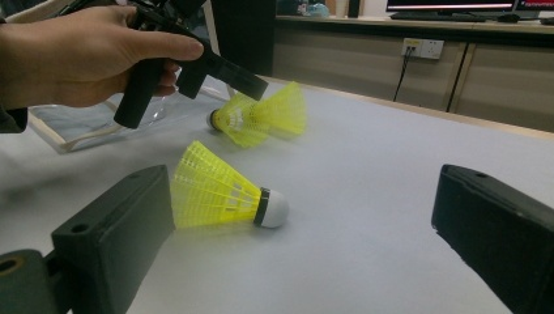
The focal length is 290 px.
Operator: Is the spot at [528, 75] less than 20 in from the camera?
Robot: No.
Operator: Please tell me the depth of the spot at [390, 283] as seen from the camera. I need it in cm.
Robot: ~16.9 cm.
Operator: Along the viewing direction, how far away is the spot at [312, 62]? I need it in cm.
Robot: ~171.7 cm.
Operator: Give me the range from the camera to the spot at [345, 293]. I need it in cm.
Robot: ~16.3 cm.
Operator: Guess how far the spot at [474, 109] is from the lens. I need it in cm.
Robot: ~130.7 cm.
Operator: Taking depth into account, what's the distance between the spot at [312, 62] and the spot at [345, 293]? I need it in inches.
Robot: ~66.7 in.
